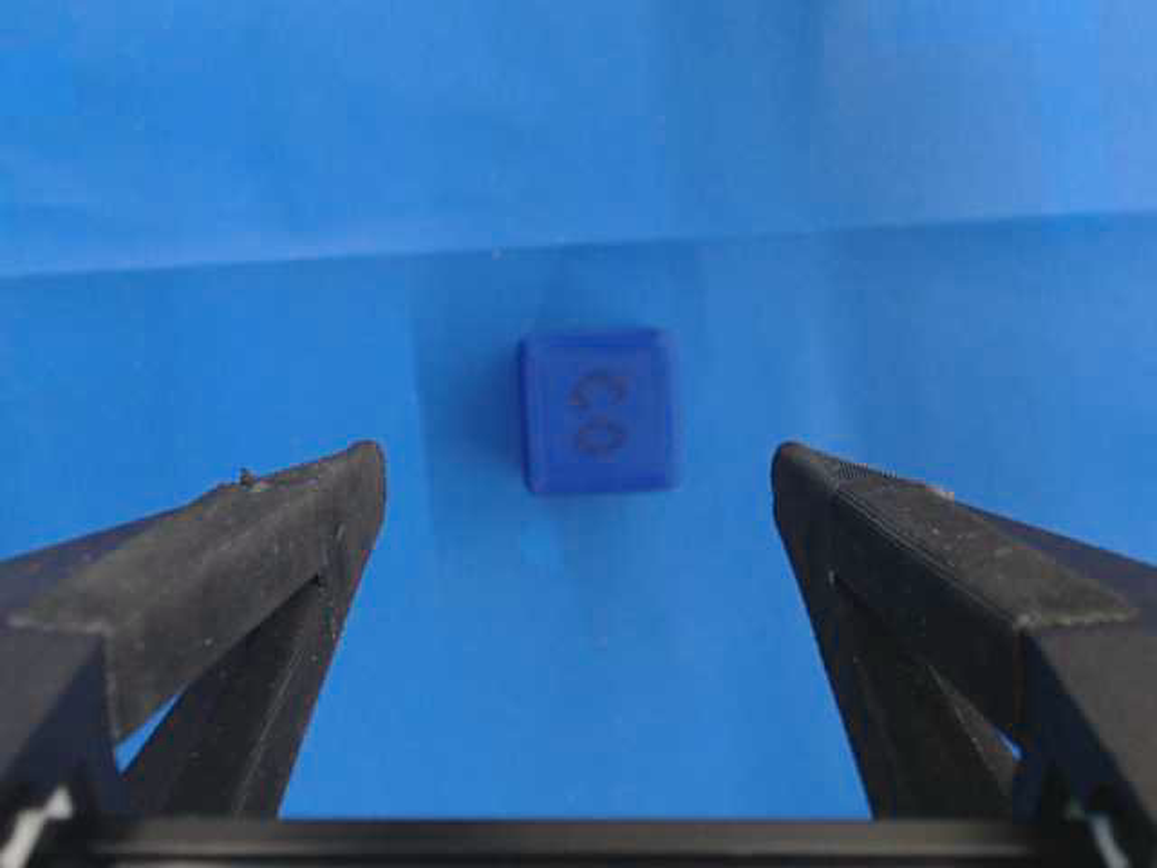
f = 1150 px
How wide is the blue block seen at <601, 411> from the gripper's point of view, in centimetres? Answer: 4 cm
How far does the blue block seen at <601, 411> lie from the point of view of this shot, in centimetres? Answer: 29 cm
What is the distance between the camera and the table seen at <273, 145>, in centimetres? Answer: 32 cm
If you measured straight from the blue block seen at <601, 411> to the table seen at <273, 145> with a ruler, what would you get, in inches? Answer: 5 in
